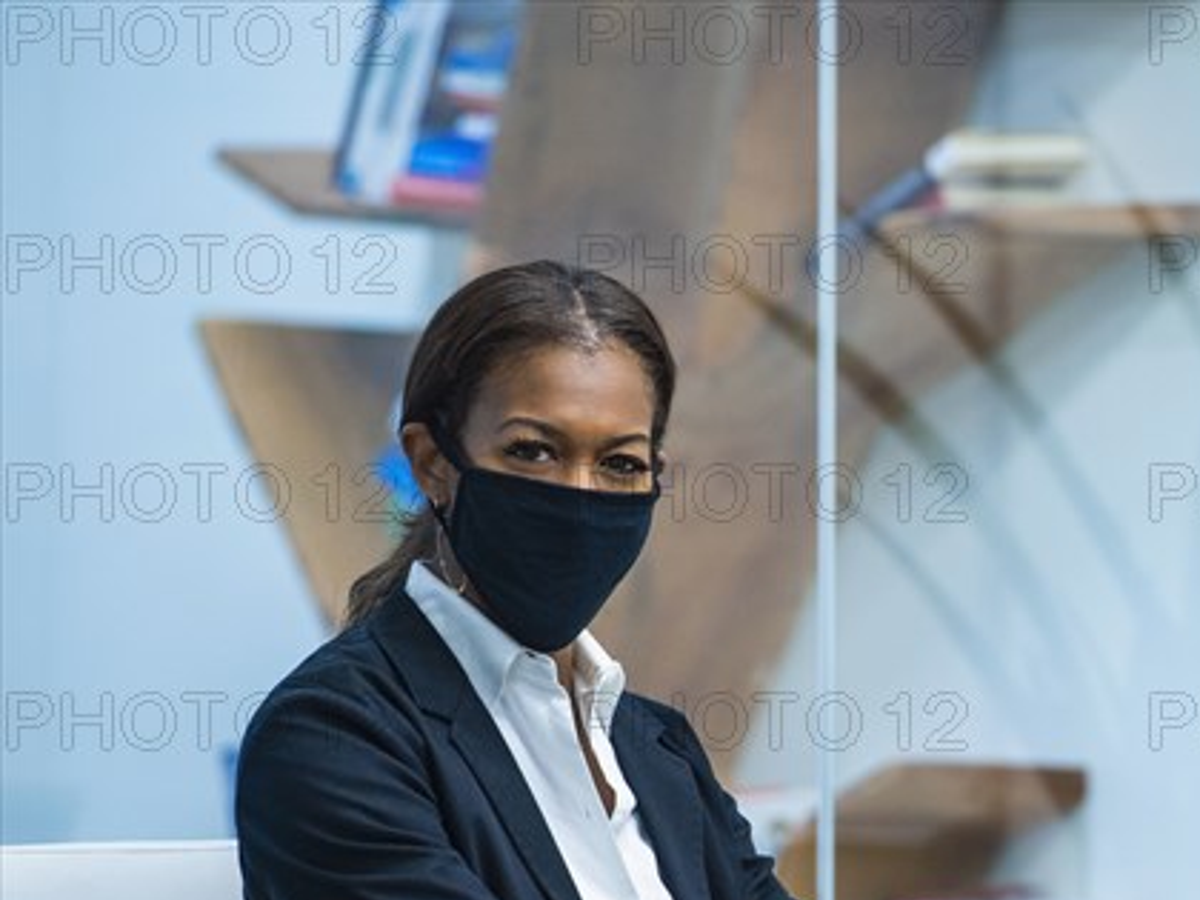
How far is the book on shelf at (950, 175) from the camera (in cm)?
748.0
